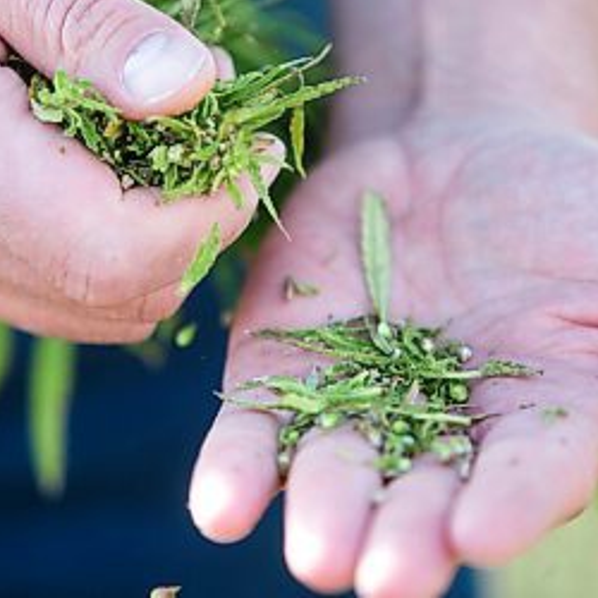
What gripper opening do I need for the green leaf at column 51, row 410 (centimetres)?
approximately 1.0 centimetres

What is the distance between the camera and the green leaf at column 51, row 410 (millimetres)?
approximately 648 millimetres

